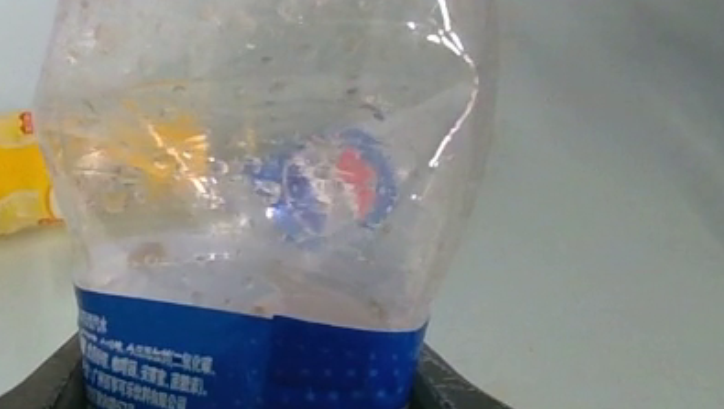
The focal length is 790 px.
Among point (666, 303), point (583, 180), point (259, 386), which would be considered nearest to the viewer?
point (259, 386)

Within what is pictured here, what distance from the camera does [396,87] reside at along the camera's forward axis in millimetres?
98

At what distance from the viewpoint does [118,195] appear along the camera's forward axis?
102mm

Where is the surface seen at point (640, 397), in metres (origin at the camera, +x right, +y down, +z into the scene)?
(0.140, 0.099, 0.417)

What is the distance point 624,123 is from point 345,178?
0.495 m

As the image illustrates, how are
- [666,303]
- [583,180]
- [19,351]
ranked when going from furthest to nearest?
[583,180]
[666,303]
[19,351]

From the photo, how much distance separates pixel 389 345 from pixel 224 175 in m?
0.030

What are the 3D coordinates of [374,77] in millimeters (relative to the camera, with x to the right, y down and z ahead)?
(1, -15, 99)

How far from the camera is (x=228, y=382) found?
9.4cm

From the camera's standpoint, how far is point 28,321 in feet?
1.333

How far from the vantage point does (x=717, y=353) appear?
17.32 inches

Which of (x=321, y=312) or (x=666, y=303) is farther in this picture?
(x=666, y=303)

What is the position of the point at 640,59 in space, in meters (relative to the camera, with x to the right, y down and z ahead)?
(0.199, -0.104, 0.607)

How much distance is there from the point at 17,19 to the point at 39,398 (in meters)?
0.558

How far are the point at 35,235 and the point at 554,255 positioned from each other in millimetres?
304

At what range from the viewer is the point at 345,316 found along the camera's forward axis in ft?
0.314

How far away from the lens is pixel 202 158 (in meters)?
0.100

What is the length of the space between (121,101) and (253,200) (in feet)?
0.074

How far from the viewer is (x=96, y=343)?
103mm

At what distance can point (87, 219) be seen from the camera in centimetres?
10.4

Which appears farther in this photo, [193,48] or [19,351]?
[19,351]

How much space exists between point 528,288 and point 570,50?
228 millimetres

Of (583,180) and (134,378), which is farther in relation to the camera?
(583,180)
